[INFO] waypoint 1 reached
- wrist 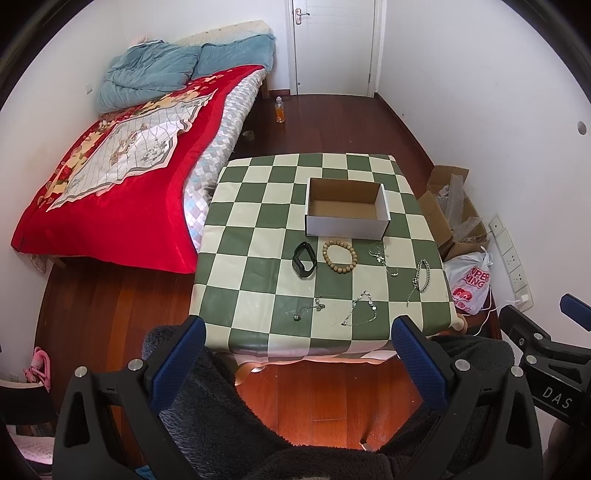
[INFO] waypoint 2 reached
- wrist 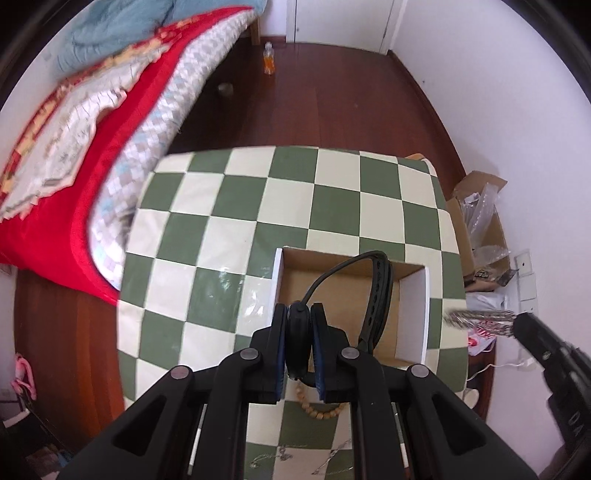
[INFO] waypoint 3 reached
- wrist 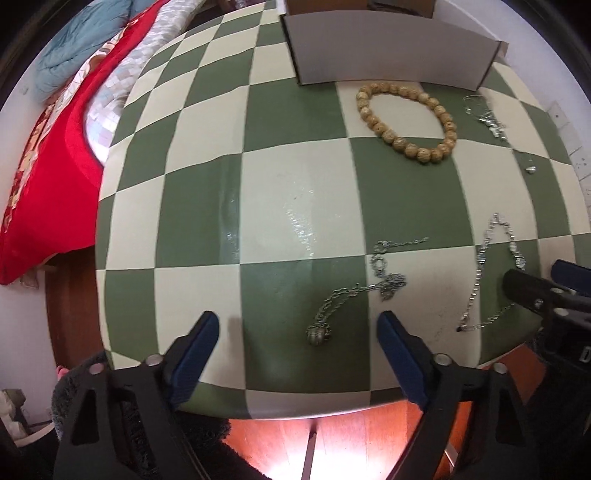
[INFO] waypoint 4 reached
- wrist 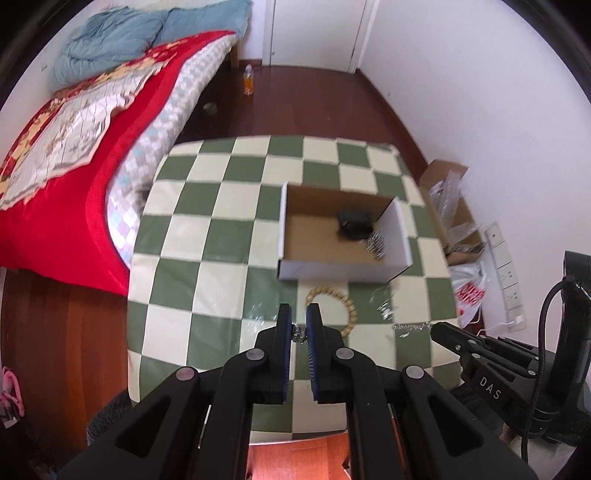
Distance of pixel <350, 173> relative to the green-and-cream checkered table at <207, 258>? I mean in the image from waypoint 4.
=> 317 millimetres.
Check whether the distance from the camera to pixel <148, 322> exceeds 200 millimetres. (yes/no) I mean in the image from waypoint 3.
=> No.
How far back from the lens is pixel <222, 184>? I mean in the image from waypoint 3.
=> 147 millimetres.
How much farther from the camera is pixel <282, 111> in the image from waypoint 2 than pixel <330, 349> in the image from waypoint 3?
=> 887 millimetres.
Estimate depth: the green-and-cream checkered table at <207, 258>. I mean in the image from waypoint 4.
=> 325 millimetres.
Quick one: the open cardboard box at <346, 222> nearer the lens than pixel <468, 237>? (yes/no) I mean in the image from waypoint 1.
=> Yes.
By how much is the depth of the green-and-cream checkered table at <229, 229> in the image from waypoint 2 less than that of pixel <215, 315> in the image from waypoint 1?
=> 95 millimetres.
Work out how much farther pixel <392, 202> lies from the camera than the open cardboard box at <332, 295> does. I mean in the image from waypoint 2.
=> 51 millimetres.
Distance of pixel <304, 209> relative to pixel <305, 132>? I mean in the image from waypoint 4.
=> 990 millimetres.
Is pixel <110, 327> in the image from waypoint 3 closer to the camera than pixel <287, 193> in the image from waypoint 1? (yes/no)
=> Yes.
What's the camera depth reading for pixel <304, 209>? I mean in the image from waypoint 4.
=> 363 millimetres.
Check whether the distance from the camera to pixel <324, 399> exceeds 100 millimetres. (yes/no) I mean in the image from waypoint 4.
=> No.
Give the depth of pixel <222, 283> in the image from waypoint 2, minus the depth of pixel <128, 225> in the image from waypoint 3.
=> 132 millimetres.
